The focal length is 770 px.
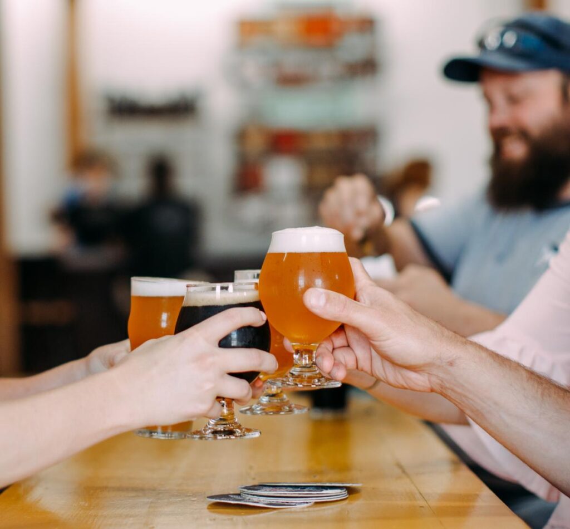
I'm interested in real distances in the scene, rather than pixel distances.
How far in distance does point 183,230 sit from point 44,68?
2.48 metres

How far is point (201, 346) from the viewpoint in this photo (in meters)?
1.02

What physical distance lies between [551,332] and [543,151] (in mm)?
1066

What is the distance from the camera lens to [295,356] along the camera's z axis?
142cm

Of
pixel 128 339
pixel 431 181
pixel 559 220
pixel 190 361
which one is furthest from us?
pixel 431 181

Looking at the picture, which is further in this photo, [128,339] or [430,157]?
[430,157]

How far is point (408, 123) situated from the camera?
703cm

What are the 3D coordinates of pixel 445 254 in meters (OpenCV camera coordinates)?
(0.60, -0.04, 2.88)

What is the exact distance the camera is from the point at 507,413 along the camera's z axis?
4.10 ft

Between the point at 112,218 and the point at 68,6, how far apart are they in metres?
2.28

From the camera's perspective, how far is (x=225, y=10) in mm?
6945

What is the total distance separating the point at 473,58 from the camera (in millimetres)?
2539

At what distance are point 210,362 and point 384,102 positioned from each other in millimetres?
6248

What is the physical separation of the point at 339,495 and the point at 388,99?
20.3ft

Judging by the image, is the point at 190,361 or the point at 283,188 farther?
the point at 283,188

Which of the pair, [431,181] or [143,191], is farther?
[143,191]

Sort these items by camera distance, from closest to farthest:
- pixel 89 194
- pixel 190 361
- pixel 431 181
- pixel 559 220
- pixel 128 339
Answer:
pixel 190 361 < pixel 128 339 < pixel 559 220 < pixel 431 181 < pixel 89 194

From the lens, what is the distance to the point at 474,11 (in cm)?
710

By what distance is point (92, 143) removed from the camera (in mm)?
7016

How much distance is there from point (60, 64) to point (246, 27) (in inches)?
68.0

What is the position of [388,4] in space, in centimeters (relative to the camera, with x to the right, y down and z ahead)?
(94, -237, 696)

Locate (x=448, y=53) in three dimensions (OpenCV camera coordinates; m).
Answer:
(1.51, -1.95, 7.08)

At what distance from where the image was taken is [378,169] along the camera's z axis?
695cm
